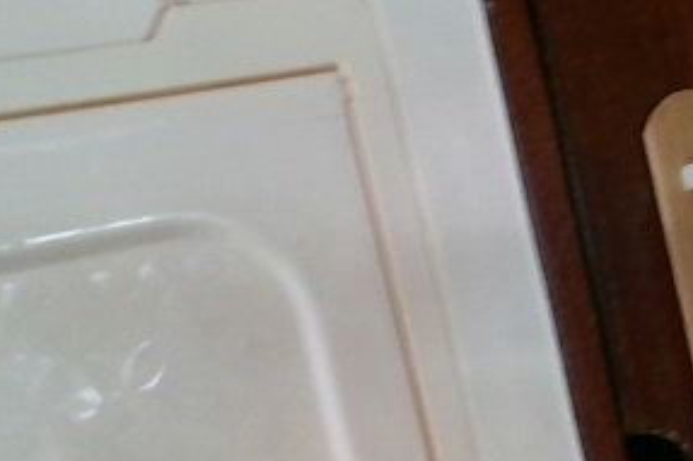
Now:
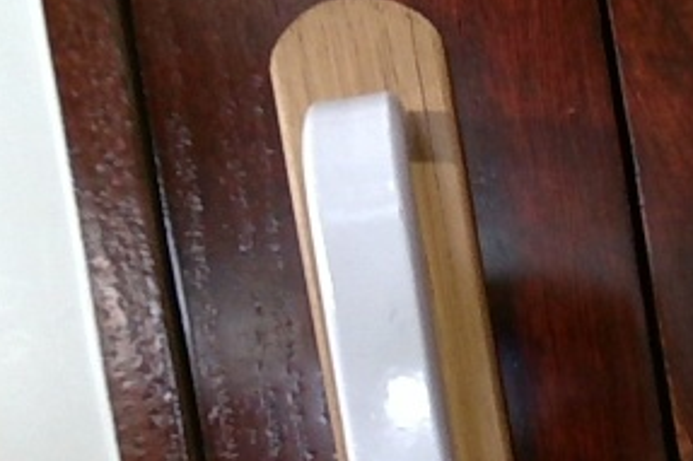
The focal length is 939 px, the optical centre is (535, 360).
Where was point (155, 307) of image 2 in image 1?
[582, 288]
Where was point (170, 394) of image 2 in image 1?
[591, 341]
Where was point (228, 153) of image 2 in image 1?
[617, 186]
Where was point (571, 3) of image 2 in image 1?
out of view
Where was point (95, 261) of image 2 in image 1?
[540, 259]
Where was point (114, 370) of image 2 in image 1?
[554, 329]
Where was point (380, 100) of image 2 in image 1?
out of view
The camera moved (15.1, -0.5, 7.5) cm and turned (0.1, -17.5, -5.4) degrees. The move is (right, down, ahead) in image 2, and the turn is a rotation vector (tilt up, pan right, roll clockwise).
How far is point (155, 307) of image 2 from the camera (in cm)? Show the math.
Match in image 1: (582, 288)
Lens distortion: small
Corrected for the turn = (582, 288) rotated by (-0.1, 17.5, 5.4) degrees = (890, 304)
Shift in x = 890 - 155 = 735 px
Pixels from centre = 890 - 535 = 355 px
Depth = (focal length * move right - pixels from centre * move ahead) / shift = (939 * 15.1 - 355 * 7.5) / 735 = (14178.9 - 2662.5) / 735 = 11516.4 / 735 = 15.7 cm
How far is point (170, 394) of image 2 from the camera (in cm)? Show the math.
Match in image 1: (591, 341)
Lens distortion: small
Corrected for the turn = (591, 341) rotated by (-0.1, 17.5, 5.4) degrees = (895, 361)
Shift in x = 895 - 170 = 725 px
Pixels from centre = 895 - 535 = 360 px
Depth = (focal length * move right - pixels from centre * move ahead) / shift = (939 * 15.1 - 360 * 7.5) / 725 = (14178.9 - 2700) / 725 = 11478.9 / 725 = 15.8 cm
